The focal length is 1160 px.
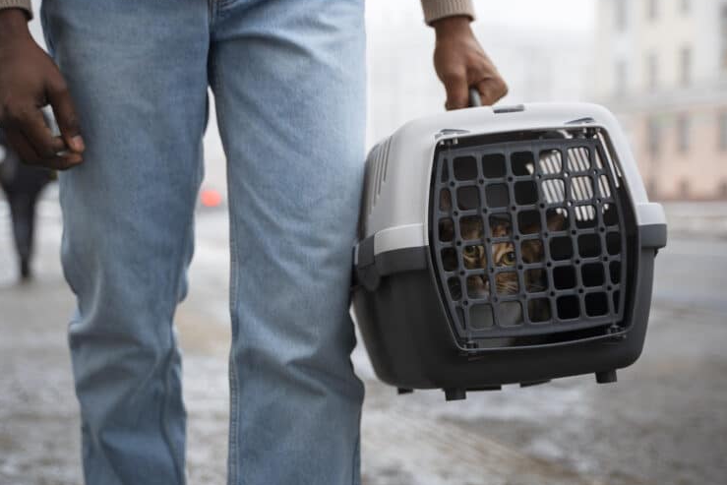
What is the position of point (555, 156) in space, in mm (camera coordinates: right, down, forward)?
(277, -123, 1660)

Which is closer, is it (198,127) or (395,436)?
(198,127)

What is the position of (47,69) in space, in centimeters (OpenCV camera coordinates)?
(-48, -27, 180)

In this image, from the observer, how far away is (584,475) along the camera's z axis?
335cm

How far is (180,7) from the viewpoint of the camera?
5.98ft

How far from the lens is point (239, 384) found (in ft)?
6.01

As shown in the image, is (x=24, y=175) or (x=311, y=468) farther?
(x=24, y=175)

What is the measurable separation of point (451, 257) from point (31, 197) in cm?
971

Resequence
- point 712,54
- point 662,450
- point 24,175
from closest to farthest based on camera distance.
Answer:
point 662,450 → point 24,175 → point 712,54

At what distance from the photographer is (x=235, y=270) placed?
1861 mm

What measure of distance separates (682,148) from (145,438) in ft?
168

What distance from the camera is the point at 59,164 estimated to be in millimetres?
1831

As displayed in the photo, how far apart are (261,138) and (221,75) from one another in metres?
0.15

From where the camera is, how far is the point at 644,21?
180ft

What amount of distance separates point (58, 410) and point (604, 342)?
301 cm

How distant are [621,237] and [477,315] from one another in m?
0.23

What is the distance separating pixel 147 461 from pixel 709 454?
224 centimetres

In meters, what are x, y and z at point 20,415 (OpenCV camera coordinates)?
(-1.21, 0.61, 4.12)

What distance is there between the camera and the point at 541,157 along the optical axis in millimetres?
1655

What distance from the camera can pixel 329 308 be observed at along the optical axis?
5.87 feet

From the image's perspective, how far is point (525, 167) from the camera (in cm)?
164

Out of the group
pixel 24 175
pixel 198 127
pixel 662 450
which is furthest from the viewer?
pixel 24 175
